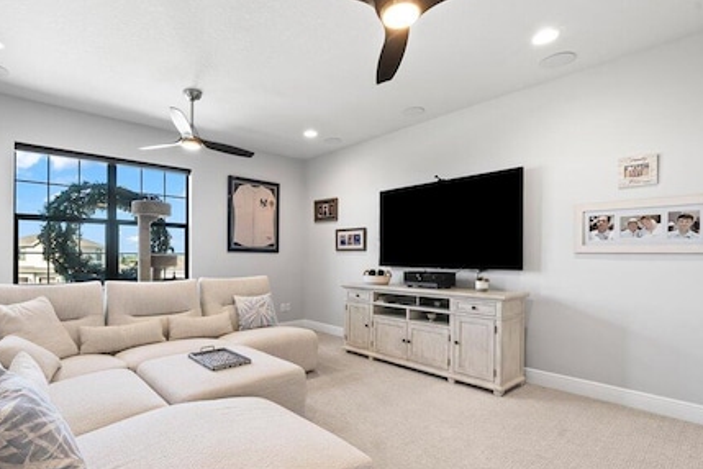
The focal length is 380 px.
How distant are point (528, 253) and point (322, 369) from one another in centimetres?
222

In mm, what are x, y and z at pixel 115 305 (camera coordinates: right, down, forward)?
(-2030, 612, 2965)

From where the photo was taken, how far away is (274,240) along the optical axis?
568cm

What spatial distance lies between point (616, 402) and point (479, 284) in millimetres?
1320

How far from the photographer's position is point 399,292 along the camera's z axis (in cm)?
398

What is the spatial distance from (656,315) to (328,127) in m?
3.53

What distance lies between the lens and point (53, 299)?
106 inches

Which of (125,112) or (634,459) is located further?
(125,112)

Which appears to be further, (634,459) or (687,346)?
(687,346)

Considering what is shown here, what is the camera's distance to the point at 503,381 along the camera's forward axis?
3.28 m

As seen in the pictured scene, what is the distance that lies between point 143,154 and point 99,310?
2166mm

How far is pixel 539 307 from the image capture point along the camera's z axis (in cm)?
359

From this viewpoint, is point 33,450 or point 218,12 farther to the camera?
point 218,12

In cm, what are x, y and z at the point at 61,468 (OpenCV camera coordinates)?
(-83, 66, 94)

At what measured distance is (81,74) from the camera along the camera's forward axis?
305 centimetres

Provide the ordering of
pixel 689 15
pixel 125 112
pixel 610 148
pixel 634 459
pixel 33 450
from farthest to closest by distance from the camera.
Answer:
pixel 125 112 > pixel 610 148 > pixel 689 15 > pixel 634 459 > pixel 33 450

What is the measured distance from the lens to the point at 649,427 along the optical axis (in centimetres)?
273

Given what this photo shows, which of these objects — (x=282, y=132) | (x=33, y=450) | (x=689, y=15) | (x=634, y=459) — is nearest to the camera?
(x=33, y=450)

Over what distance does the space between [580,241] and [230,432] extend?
123 inches

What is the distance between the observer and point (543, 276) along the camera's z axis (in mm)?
3596

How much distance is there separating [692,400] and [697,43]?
2.45 m

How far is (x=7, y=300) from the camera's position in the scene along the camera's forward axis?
2.45 meters

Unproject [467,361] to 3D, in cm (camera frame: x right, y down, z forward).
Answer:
(98, 113, 343)
